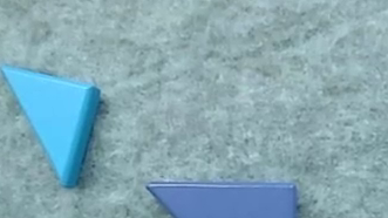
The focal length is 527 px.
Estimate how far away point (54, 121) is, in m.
0.17
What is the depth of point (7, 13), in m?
0.19
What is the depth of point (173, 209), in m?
0.16
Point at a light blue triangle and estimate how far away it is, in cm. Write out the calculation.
Position in the image: (56, 115)
Edge pixels: (34, 128), (100, 93)
Size in pixels = √((100 − 34)² + (128 − 93)²) = 75 px
Actual size ≈ 2.4 cm
Distance = focal length × actual size / size in pixels = 527 × 2.4 / 75 = 16.9 cm
